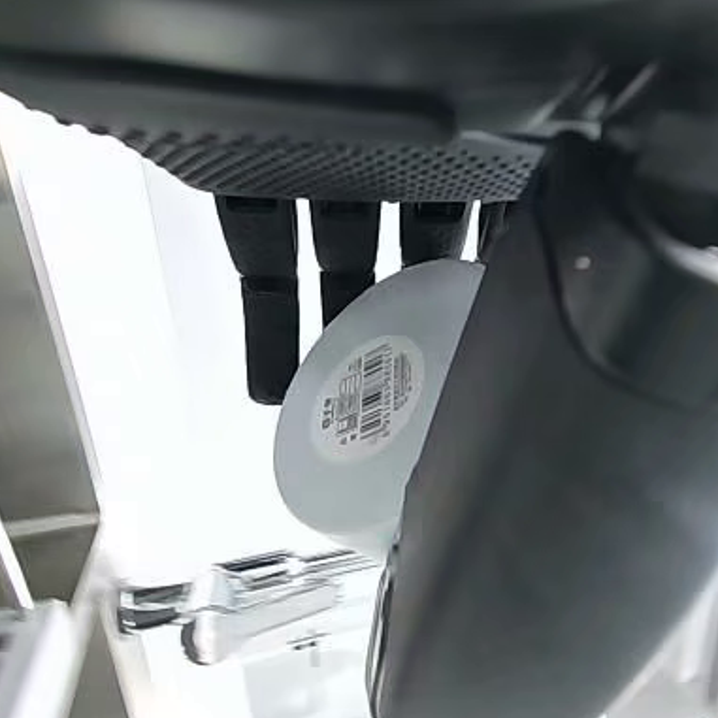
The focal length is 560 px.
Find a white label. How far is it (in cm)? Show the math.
Location: (368, 398)
Endpoints: (318, 449), (419, 348)
Apparent size = sqrt((419 - 318)**2 + (449 - 348)**2) = 143 px
Physical size ~ 3.0 cm
Distance = focal length * physical size / apparent size = 560 * 3.0 / 143 = 11.7 cm
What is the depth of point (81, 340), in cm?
43.4
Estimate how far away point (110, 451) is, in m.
0.464
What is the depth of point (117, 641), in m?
0.386
